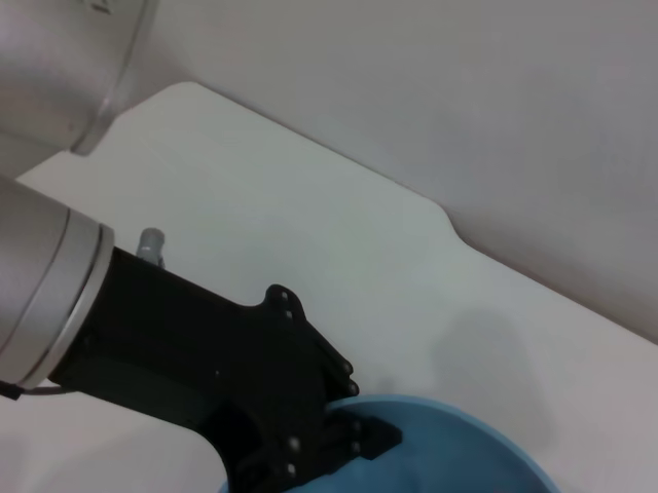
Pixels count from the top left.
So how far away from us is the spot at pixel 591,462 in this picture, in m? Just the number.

0.345

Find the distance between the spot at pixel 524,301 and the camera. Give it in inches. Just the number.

16.6

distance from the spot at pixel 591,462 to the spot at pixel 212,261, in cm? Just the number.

30.0

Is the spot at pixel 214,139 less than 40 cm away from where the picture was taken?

no

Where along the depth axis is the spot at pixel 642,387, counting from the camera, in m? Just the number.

0.367

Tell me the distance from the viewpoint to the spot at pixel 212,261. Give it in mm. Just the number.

492

